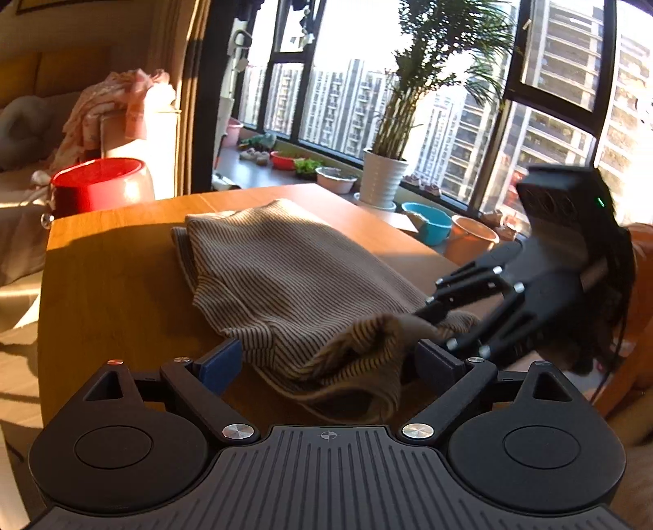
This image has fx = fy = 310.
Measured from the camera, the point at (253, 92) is 331.3 cm away.
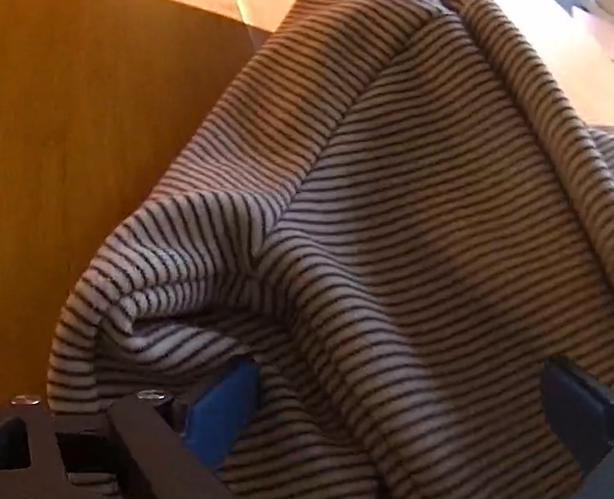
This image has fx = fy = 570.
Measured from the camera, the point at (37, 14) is 27.3 cm away.
